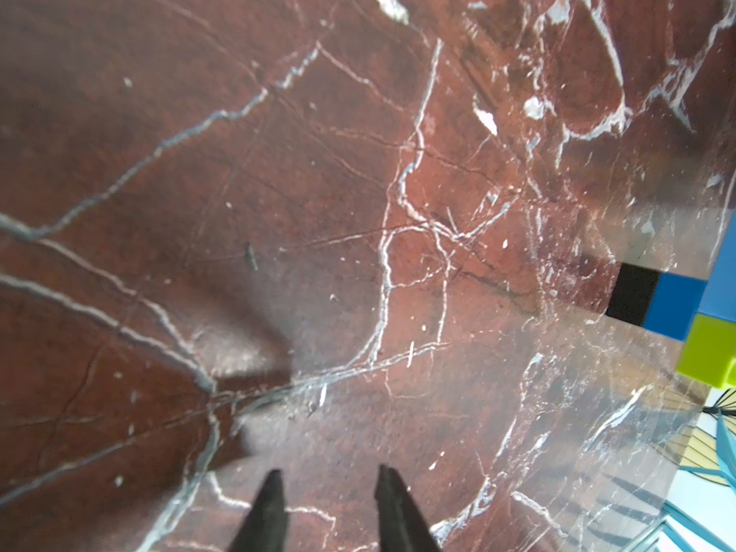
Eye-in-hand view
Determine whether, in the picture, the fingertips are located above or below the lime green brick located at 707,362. below
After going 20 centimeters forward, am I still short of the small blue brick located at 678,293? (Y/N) N
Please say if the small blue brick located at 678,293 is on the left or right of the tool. right
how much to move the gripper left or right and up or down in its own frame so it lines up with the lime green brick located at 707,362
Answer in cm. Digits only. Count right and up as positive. (+19.0, -3.2)
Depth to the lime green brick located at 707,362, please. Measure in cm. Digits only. 18.4
